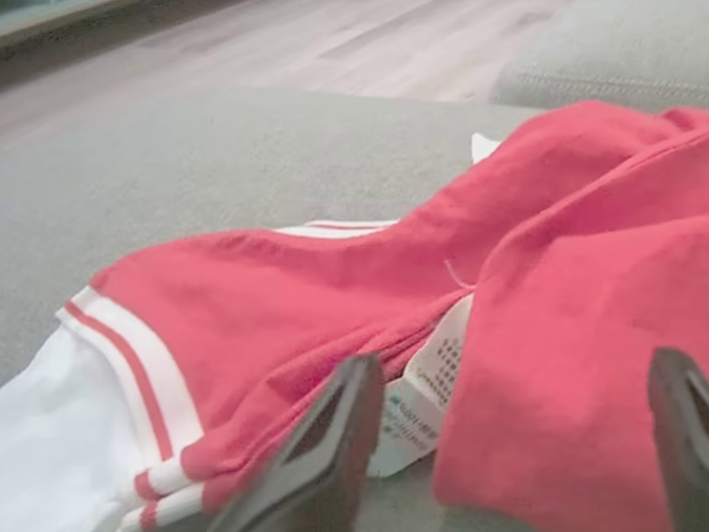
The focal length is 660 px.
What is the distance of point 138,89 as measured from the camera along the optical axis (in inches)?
77.22

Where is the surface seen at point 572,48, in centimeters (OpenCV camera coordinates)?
(20.0, -20.3, 60.1)

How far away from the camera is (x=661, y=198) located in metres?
0.201

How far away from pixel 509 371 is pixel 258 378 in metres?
0.097

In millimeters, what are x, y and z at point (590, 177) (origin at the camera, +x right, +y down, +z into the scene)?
(80, -31, 219)

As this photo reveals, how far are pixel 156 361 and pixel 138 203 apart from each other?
17.2 cm

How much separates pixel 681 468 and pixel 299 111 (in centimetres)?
44.2

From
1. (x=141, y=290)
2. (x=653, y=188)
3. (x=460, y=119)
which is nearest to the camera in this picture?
(x=653, y=188)

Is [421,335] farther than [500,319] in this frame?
Yes

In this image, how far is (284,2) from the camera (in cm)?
265.3

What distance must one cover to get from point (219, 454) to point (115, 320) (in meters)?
0.112

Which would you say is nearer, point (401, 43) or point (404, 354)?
point (404, 354)

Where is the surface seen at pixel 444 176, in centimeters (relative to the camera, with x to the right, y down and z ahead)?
(4.6, -4.6, 34.1)

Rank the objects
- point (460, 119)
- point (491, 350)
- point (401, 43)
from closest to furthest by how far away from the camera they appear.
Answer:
point (491, 350) → point (460, 119) → point (401, 43)

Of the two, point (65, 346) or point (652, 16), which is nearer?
point (65, 346)

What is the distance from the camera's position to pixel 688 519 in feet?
0.252

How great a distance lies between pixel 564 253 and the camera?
0.571ft

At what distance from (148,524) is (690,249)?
0.143 meters

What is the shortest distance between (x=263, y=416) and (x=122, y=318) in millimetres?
105

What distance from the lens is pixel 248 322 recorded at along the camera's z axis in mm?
241

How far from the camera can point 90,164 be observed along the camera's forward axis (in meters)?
0.470

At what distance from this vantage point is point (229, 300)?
0.818 ft

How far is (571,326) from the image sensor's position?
0.511 ft
